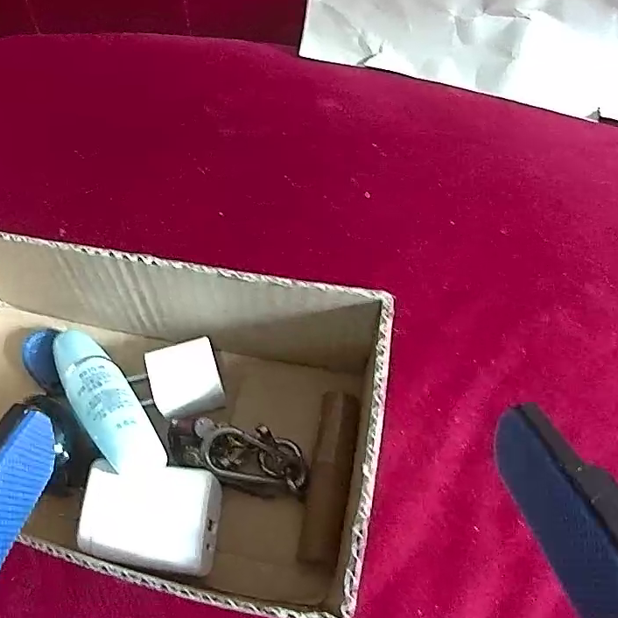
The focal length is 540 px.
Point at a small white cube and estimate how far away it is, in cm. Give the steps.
Position in the image: (186, 377)
Endpoints: (175, 345), (194, 416)
Size in the image = √((194 − 175)² + (416 − 345)²) = 73 px
Actual size ≈ 3.2 cm
Depth = focal length × actual size ÷ size in the image = 540 × 3.2 ÷ 73 = 23.7 cm
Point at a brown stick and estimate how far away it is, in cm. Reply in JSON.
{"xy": [333, 478], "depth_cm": 20.7}
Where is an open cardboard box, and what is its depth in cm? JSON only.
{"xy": [193, 281], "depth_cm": 21.2}
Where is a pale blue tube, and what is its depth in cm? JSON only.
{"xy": [105, 403], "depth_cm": 19.8}
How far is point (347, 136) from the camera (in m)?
0.35
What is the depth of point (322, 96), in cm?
37.9
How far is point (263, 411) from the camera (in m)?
0.24
